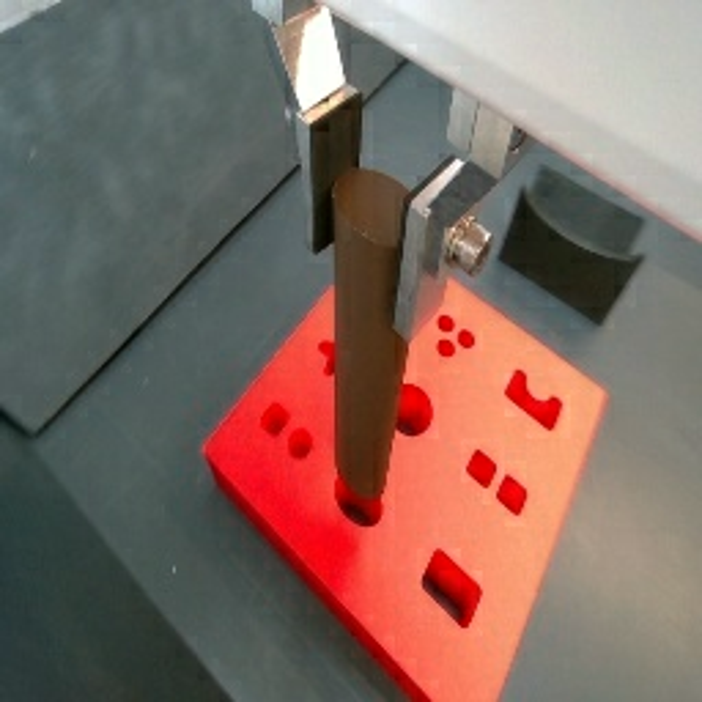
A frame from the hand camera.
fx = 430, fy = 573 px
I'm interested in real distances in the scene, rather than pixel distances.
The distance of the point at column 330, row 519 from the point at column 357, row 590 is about 3.9 centimeters.
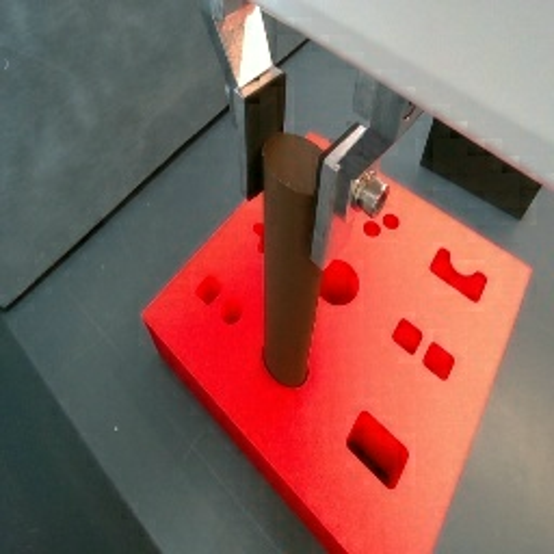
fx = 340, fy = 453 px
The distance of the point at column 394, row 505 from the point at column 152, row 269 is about 26.8 centimeters.
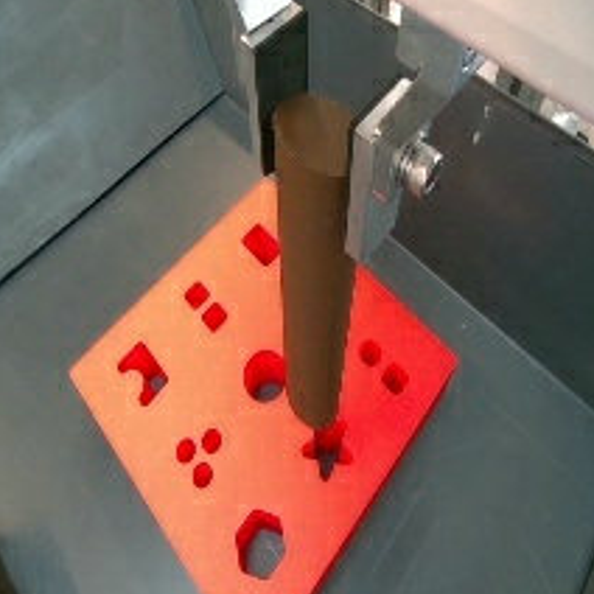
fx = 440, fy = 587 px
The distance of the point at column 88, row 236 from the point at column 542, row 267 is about 45.4 centimeters.
